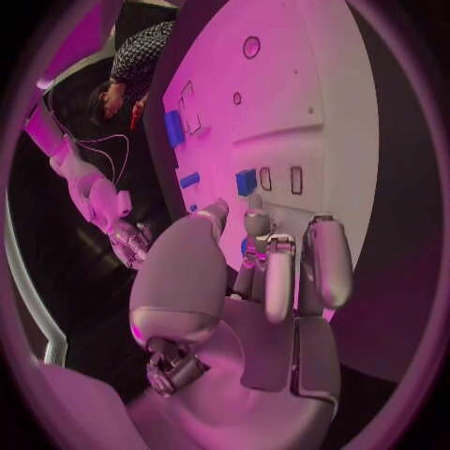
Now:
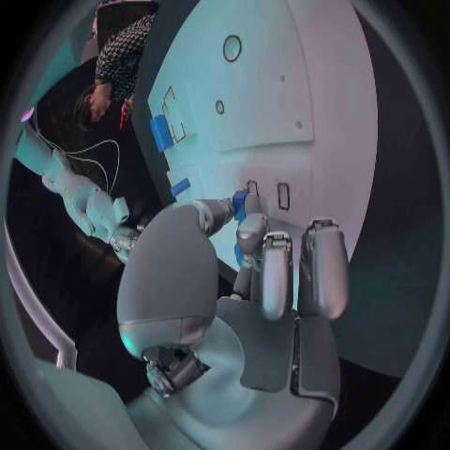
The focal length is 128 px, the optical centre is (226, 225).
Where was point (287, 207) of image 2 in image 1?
[299, 192]
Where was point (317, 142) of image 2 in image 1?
[327, 126]
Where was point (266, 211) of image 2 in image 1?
[278, 198]
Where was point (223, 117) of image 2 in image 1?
[240, 108]
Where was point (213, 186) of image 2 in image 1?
[224, 178]
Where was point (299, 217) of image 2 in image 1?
[311, 202]
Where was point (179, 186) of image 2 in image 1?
[187, 179]
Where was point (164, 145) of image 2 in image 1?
[177, 139]
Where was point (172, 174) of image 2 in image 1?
[181, 169]
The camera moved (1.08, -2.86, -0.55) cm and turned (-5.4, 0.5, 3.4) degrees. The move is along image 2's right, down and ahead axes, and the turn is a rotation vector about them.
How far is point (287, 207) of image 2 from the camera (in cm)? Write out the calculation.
In image 1: (299, 192)
Lens distortion: too large to triangulate
Depth ~ 12.0 cm
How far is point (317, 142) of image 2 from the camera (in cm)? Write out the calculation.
In image 1: (327, 126)
Lens distortion: too large to triangulate
Depth ~ 7.8 cm
